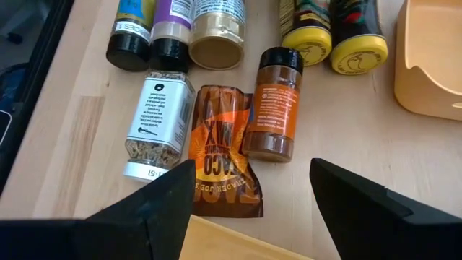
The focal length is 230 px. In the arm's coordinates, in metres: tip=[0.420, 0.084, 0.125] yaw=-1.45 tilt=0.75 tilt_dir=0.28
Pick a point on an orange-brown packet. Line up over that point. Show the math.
Orange-brown packet: pixel (228, 197)
Spot straight below the gripper: (259, 195)
Offset right in the image ≈ -0.027 m
Offset up in the image ≈ -0.002 m
Image right, in the arm's axes = (cos(yaw), sin(yaw)) = (cos(-1.45), sin(-1.45)) = (0.121, -0.993)
Image up, in the arm's axes = (-sin(yaw), cos(yaw)) = (0.993, 0.121)
Move = offset right · image right + offset up · image up = -0.027 · (0.121, -0.993) + (-0.002) · (0.993, 0.121) = (-0.005, 0.027) m
Goal = tip + move = (0.420, 0.084) + (-0.005, 0.027) = (0.415, 0.111) m
Length of the move = √((-0.005)² + 0.027²) = 0.027 m
Lined up to begin with (within 0.02 m)? 0.027 ≥ 0.02, so no
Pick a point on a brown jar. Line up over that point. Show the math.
Brown jar: pixel (268, 138)
Spot straight below the gripper: (259, 195)
Offset right in the image ≈ 0.010 m
Offset up in the image ≈ 0.044 m
Image right, in the arm's axes = (cos(yaw), sin(yaw)) = (cos(-1.45), sin(-1.45)) = (0.121, -0.993)
Image up, in the arm's axes = (-sin(yaw), cos(yaw)) = (0.993, 0.121)
Move = offset right · image right + offset up · image up = 0.010 · (0.121, -0.993) + 0.044 · (0.993, 0.121) = (0.045, -0.005) m
Goal = tip + move = (0.420, 0.084) + (0.045, -0.005) = (0.465, 0.079) m
Length of the move = √(0.045² + (-0.005)²) = 0.045 m
Lined up to begin with (within 0.02 m)? 0.045 ≥ 0.02, so no
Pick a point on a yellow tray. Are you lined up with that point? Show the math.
Yellow tray: pixel (429, 33)
Spot straight below the gripper: (259, 195)
Offset right in the image ≈ 0.192 m
Offset up in the image ≈ 0.171 m
Image right, in the arm's axes = (cos(yaw), sin(yaw)) = (cos(-1.45), sin(-1.45)) = (0.121, -0.993)
Image up, in the arm's axes = (-sin(yaw), cos(yaw)) = (0.993, 0.121)
Move = offset right · image right + offset up · image up = 0.192 · (0.121, -0.993) + 0.171 · (0.993, 0.121) = (0.193, -0.170) m
Goal = tip + move = (0.420, 0.084) + (0.193, -0.170) = (0.613, -0.086) m
Length of the move = √(0.193² + (-0.170)²) = 0.257 m
Lined up (within 0.02 m)? 0.257 ≥ 0.02, so no
